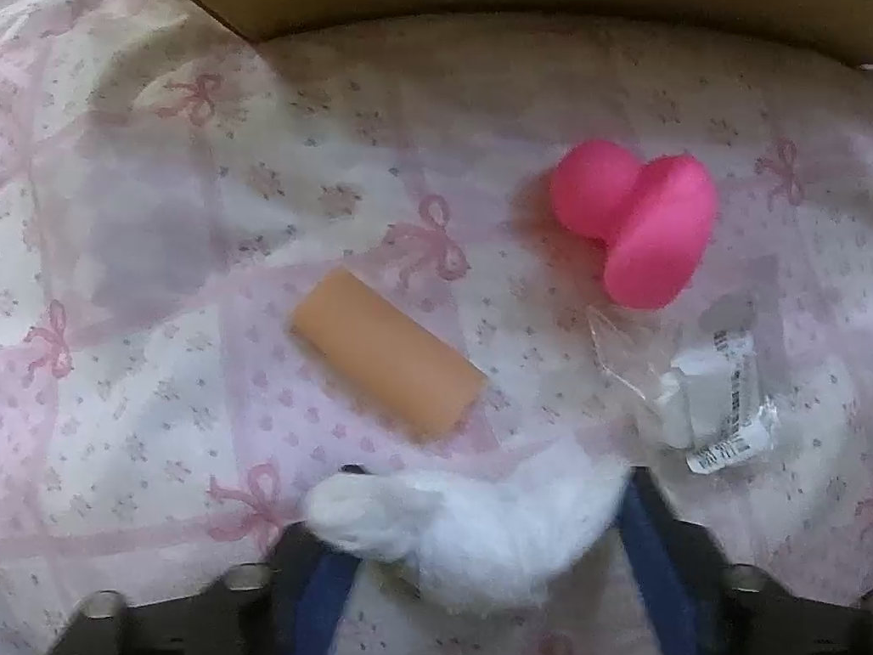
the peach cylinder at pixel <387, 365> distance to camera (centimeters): 12.6
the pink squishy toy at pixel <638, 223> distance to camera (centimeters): 11.5
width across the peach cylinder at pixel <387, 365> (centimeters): 2.4
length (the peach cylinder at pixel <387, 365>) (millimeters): 52
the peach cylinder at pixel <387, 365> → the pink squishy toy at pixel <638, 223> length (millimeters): 69
